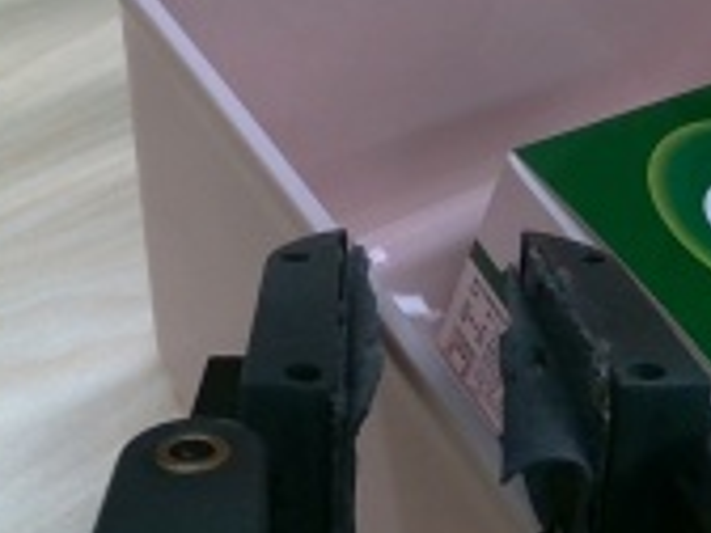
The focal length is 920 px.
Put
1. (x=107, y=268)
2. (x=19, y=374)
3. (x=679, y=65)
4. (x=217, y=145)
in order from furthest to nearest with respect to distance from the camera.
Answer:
(x=679, y=65)
(x=107, y=268)
(x=19, y=374)
(x=217, y=145)

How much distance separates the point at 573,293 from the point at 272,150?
4.1 centimetres

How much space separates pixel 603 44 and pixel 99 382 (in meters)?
0.169

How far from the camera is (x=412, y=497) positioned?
4.30 inches

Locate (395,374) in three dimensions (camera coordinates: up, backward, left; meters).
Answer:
(-0.011, -0.098, -0.004)

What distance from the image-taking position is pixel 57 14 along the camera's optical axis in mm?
319

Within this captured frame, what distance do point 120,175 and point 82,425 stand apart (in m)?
0.084

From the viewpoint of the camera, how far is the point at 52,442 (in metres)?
0.223

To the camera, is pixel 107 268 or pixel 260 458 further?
pixel 107 268

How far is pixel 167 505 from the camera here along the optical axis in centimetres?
6.4

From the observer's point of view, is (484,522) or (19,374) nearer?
(484,522)

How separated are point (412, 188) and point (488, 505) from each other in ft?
0.597

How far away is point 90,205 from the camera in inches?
10.62

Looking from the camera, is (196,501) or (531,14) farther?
(531,14)

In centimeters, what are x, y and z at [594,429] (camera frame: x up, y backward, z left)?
(-1.4, -7.9, -2.1)

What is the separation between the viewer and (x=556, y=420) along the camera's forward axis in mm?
84

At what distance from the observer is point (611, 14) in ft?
0.846

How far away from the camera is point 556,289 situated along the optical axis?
0.091 meters

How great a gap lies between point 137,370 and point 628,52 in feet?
0.556

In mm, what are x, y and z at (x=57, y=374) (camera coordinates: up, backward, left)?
(-28, -234, 76)

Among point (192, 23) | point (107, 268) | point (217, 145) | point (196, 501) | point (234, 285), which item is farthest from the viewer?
point (107, 268)

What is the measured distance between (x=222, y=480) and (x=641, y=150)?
156 mm

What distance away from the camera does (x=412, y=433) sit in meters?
0.099
